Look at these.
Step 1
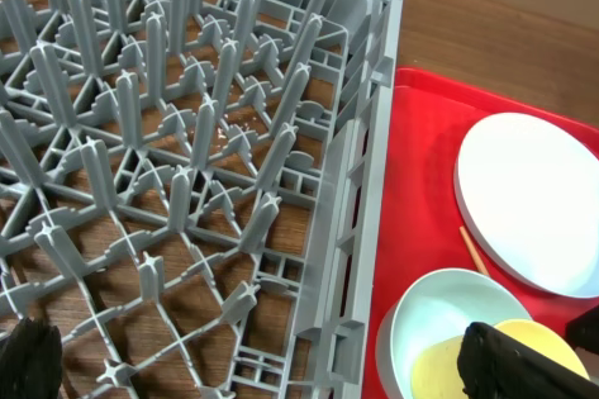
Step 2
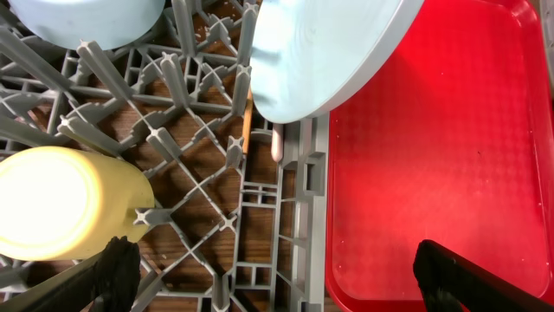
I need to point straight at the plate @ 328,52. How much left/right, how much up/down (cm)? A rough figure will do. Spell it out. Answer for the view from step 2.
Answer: Three centimetres to the right, five centimetres up
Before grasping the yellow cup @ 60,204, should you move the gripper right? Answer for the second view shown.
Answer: No
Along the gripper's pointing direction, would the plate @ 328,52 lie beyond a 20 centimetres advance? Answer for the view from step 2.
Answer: No
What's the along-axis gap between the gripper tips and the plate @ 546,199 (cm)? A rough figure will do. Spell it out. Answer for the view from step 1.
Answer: Twenty-nine centimetres
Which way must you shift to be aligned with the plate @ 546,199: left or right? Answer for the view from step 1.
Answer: Right
